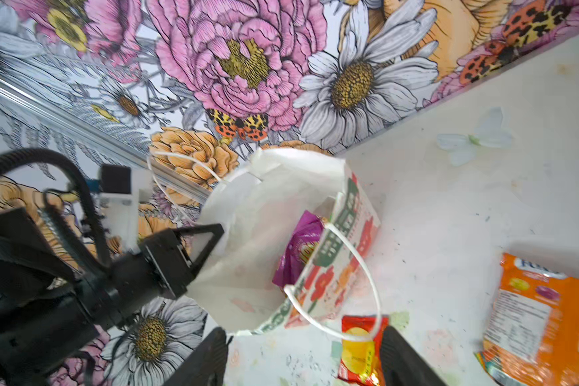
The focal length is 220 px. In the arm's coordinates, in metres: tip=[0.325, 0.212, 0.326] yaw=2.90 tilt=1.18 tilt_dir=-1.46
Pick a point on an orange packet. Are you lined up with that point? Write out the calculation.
Orange packet: at (556, 336)
Spot straight below the gripper: (453, 359)
Gap right in the picture ≈ 0.105 m
Gap up in the picture ≈ 0.016 m
Picture right, in the arm's axes = (cos(yaw), sin(yaw)) = (cos(2.90), sin(2.90)) = (-0.971, 0.239)
Picture up, in the arm's axes = (-sin(yaw), cos(yaw)) = (-0.239, -0.971)
Move = gap right × picture right + gap up × picture up = 0.105 × (-0.971, 0.239) + 0.016 × (-0.239, -0.971) = (-0.106, 0.010) m
Target = tip + move = (0.325, 0.212) + (-0.106, 0.010) = (0.219, 0.222) m
Distance to move = √((-0.106)² + 0.010²) = 0.106 m
Lined up (within 0.02 m)? 0.106 ≥ 0.02, so no
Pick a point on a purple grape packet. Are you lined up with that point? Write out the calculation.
Purple grape packet: at (307, 232)
Spot straight below the gripper: (453, 359)
Gap right in the picture ≈ -0.137 m
Gap up in the picture ≈ 0.170 m
Picture right, in the arm's axes = (cos(yaw), sin(yaw)) = (cos(2.90), sin(2.90)) = (-0.971, 0.239)
Picture up, in the arm's axes = (-sin(yaw), cos(yaw)) = (-0.239, -0.971)
Move = gap right × picture right + gap up × picture up = -0.137 × (-0.971, 0.239) + 0.170 × (-0.239, -0.971) = (0.092, -0.198) m
Target = tip + move = (0.325, 0.212) + (0.092, -0.198) = (0.417, 0.014) m
Distance to move = √(0.092² + (-0.198)²) = 0.218 m
Lined up (within 0.02 m)? 0.218 ≥ 0.02, so no
